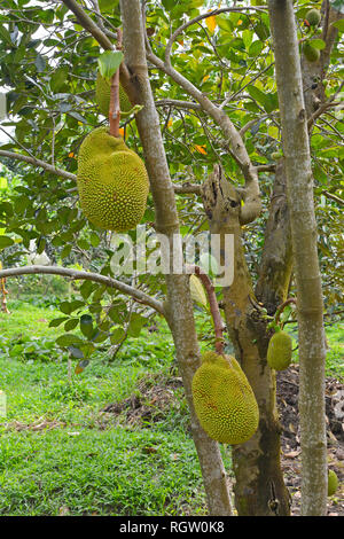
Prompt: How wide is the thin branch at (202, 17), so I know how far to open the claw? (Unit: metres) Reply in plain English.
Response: To grasp the thin branch at (202, 17), the gripper must open about 0.02 m.

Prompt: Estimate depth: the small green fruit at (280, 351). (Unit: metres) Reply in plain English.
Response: The small green fruit at (280, 351) sits 3.00 m from the camera.

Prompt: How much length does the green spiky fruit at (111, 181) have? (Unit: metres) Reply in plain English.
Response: At its longest, the green spiky fruit at (111, 181) measures roughly 0.33 m.

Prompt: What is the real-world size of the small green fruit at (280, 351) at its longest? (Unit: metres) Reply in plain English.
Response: The real-world length of the small green fruit at (280, 351) comes to approximately 0.15 m.

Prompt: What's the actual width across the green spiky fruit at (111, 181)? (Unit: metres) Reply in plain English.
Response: The width across the green spiky fruit at (111, 181) works out to 0.22 m.

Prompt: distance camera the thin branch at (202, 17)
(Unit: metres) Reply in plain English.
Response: The thin branch at (202, 17) is at a depth of 3.43 m.

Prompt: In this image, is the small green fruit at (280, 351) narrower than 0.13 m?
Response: yes

